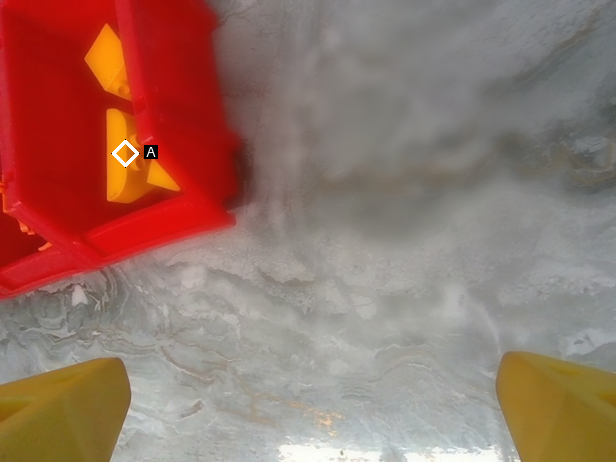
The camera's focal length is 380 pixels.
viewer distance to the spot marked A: 9.6 in
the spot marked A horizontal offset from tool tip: left by 4.7 in
